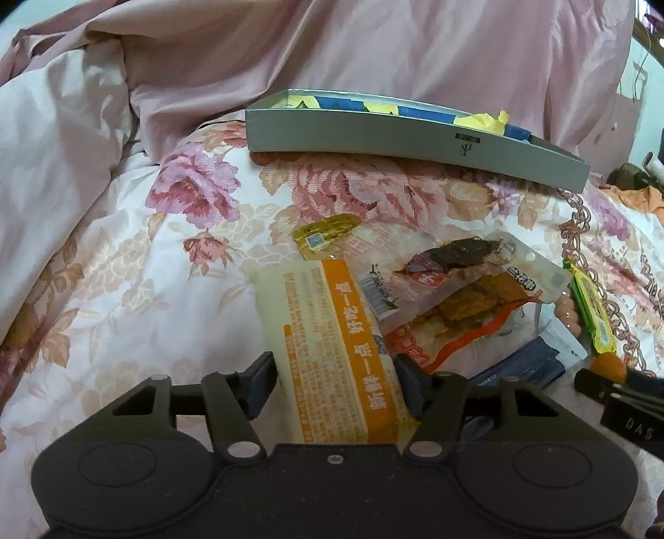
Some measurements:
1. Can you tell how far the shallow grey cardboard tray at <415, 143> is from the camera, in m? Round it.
About 0.23 m.
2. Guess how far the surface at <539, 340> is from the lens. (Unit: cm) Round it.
I'd estimate 20 cm.
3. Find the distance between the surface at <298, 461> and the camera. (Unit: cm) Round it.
The camera is 6 cm from the surface at <298, 461>.
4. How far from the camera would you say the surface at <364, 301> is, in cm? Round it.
The depth is 16 cm.
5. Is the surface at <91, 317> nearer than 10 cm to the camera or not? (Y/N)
N.
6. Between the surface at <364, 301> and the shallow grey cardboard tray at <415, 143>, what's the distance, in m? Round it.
Looks like 0.15 m.
